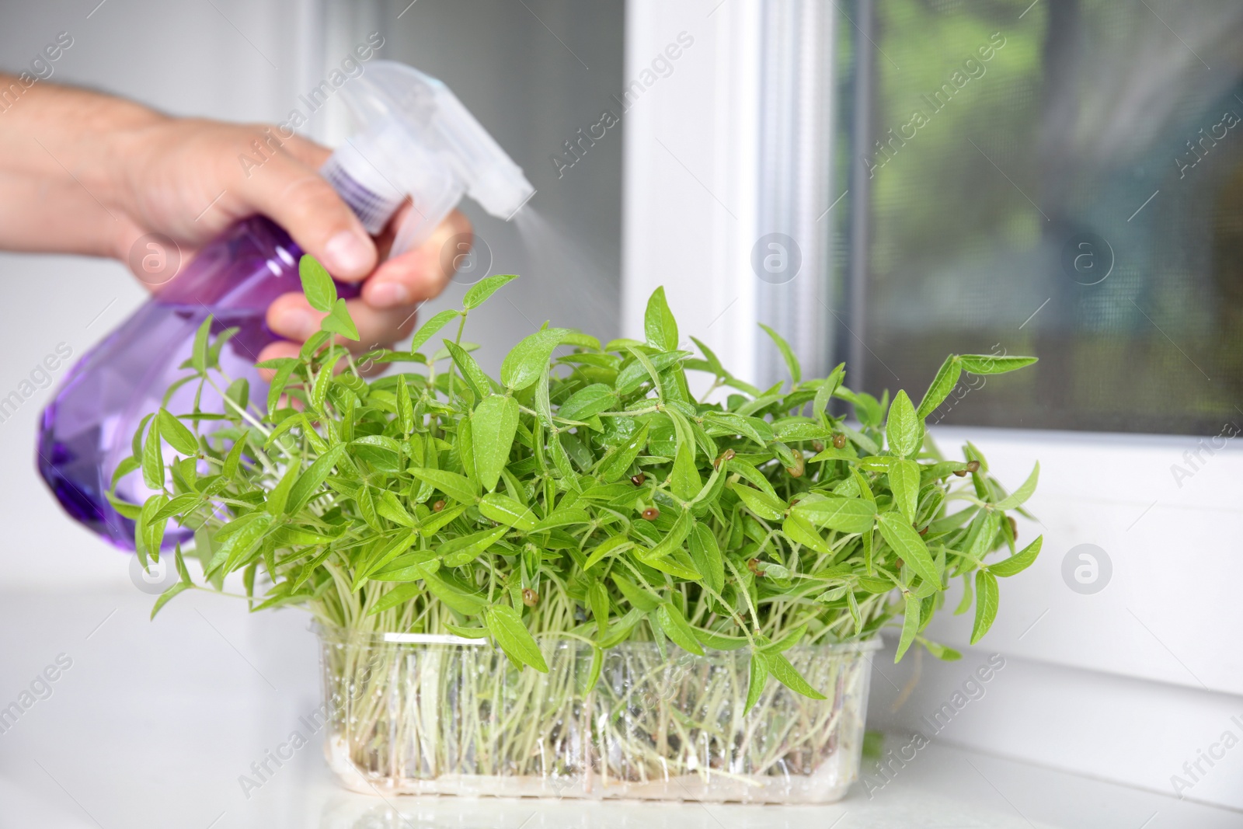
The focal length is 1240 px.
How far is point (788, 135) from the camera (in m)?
0.555
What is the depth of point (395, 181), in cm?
49.8
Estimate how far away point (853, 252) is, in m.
0.542
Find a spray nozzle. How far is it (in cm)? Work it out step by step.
Position in the image: (419, 155)
Opposite edges: (347, 101), (516, 210)
Size in the image = √((516 - 347)² + (210 - 101)²) = 201 px
True size ≈ 8.5 cm
Distance from the camera = focal length · true size / size in the image = 1240 · 8.5 / 201 = 52.4 cm
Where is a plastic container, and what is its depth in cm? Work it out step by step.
Position in the image: (596, 727)
Opposite edges: (322, 712), (859, 733)
Size in the image = √((859 - 322)² + (733 - 712)²) = 537 px
True size ≈ 16.1 cm
Distance from the camera = focal length · true size / size in the image = 1240 · 16.1 / 537 = 37.2 cm
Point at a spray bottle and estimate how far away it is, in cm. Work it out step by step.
Position in the image: (259, 273)
Opposite edges: (43, 475), (464, 109)
Size in the image = √((464 - 43)² + (475 - 109)²) = 558 px
True size ≈ 24.2 cm
Distance from the camera = focal length · true size / size in the image = 1240 · 24.2 / 558 = 53.8 cm
